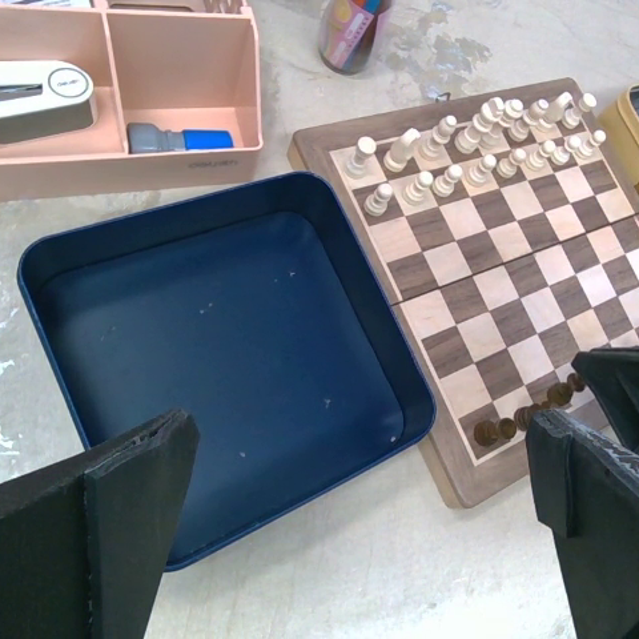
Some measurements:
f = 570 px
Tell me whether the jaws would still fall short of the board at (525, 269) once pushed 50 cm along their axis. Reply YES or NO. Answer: NO
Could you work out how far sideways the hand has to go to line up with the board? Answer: I'd say 10.6 cm right.
